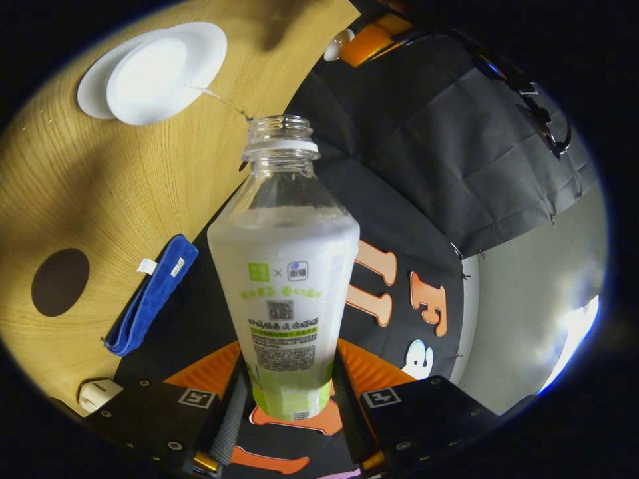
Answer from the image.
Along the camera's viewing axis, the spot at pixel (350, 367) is 91 millimeters out.
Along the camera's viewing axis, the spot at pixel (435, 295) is 802 millimeters out.
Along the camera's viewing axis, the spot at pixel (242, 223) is 66 millimeters out.
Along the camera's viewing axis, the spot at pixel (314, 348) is 82 millimeters out.
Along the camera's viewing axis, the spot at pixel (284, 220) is 66 millimeters out.
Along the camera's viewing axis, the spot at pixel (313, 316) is 75 millimeters out.
